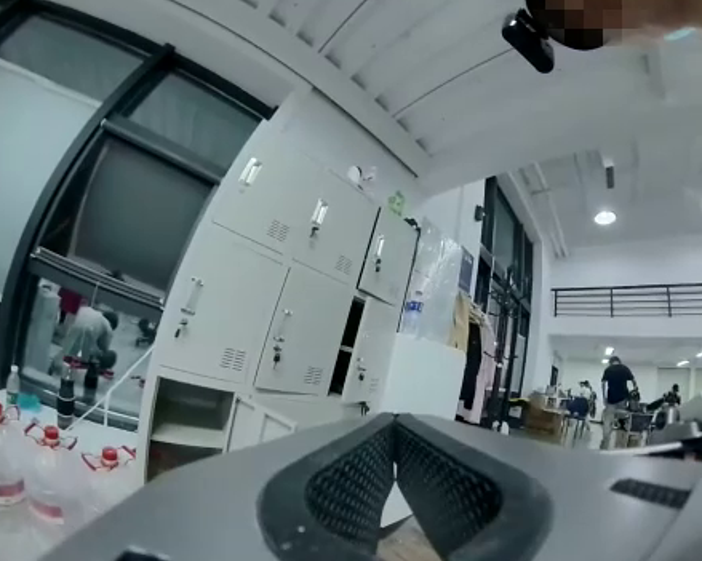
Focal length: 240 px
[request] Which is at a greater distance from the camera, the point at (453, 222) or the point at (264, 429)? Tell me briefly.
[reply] Farther: the point at (453, 222)
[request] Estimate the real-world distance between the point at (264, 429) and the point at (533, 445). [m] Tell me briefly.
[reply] About 0.75 m, straight-line.
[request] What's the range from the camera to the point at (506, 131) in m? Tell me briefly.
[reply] Looks like 1.40 m.
